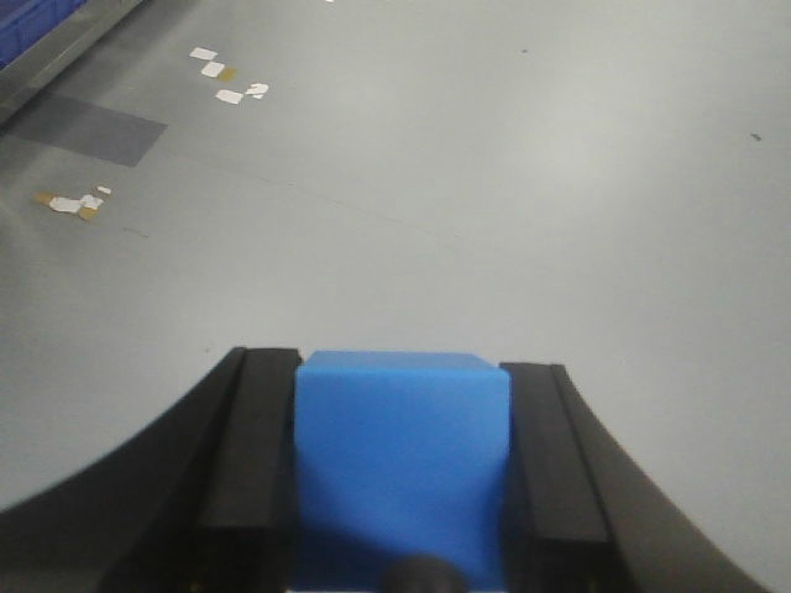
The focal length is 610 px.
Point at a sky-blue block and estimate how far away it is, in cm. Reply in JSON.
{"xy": [402, 435], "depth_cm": 9.2}
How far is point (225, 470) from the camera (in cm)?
7.9
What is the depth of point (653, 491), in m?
0.079
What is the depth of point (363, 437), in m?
0.092
